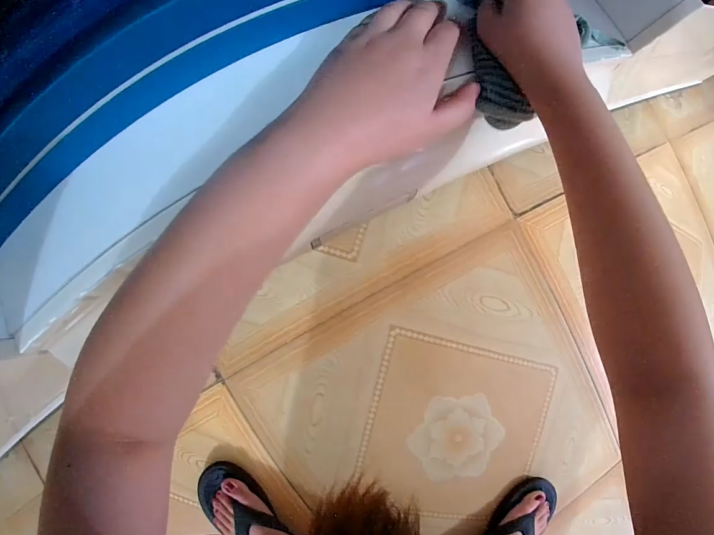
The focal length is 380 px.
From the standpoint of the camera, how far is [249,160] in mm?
195

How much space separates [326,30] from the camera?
231 millimetres

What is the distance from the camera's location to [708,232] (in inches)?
22.52

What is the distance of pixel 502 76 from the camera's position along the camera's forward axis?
0.759ft

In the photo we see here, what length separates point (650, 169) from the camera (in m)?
0.584

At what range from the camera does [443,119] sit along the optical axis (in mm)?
217

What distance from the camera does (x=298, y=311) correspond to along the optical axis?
499 millimetres

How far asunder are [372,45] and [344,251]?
0.336 m

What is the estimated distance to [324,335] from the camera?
19.82 inches

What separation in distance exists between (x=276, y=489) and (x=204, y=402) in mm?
156

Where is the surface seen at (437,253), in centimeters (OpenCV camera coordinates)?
(11.3, -2.0, 53.0)

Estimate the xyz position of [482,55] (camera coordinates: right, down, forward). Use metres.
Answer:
(0.081, -0.155, 0.235)

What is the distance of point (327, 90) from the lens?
20.1cm

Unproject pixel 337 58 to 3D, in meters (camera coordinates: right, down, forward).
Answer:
(-0.017, -0.126, 0.208)
